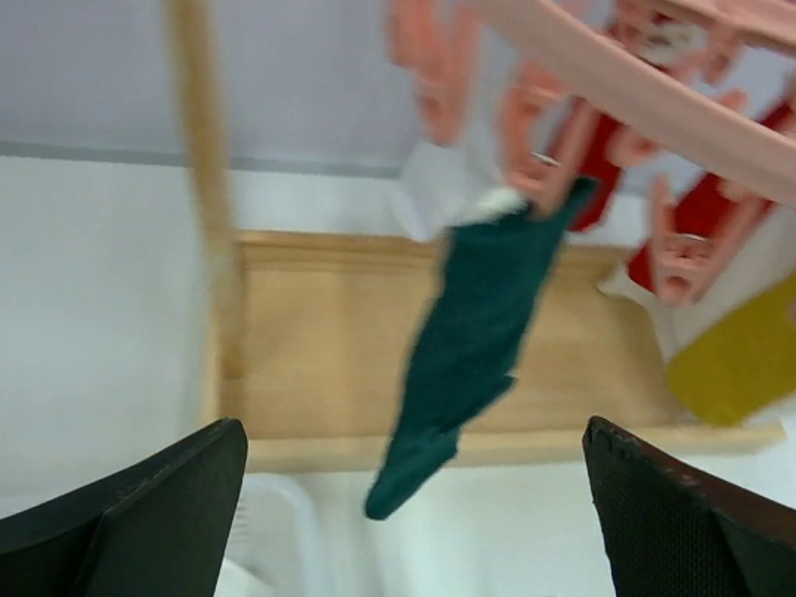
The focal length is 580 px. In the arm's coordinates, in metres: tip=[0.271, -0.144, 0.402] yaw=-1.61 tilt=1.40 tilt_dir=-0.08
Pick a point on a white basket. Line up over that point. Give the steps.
White basket: at (275, 539)
Going straight down, the gripper lands at: (327, 595)
Gap right in the picture ≈ -0.040 m
Gap up in the picture ≈ 0.046 m
Picture right, in the arm's axes = (cos(yaw), sin(yaw)) = (cos(-1.61), sin(-1.61)) = (-0.039, -0.999)
Picture up, in the arm's axes = (-sin(yaw), cos(yaw)) = (0.999, -0.039)
Move = gap right × picture right + gap up × picture up = -0.040 × (-0.039, -0.999) + 0.046 × (0.999, -0.039) = (0.048, 0.038) m
Target = tip + move = (0.271, -0.144) + (0.048, 0.038) = (0.319, -0.106) m
Distance to move = √(0.048² + 0.038²) = 0.061 m
Lined up before moving (within 0.02 m)? 0.061 ≥ 0.02, so no
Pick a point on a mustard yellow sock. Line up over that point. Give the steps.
Mustard yellow sock: at (752, 361)
Going straight down, the gripper lands at: (327, 595)
Gap right in the picture ≈ 0.322 m
Gap up in the picture ≈ 0.175 m
Picture right, in the arm's axes = (cos(yaw), sin(yaw)) = (cos(-1.61), sin(-1.61)) = (-0.039, -0.999)
Picture up, in the arm's axes = (-sin(yaw), cos(yaw)) = (0.999, -0.039)
Move = gap right × picture right + gap up × picture up = 0.322 × (-0.039, -0.999) + 0.175 × (0.999, -0.039) = (0.162, -0.329) m
Target = tip + move = (0.271, -0.144) + (0.162, -0.329) = (0.433, -0.473) m
Distance to move = √(0.162² + (-0.329)²) = 0.367 m
Lined up before moving (within 0.02 m)? 0.367 ≥ 0.02, so no
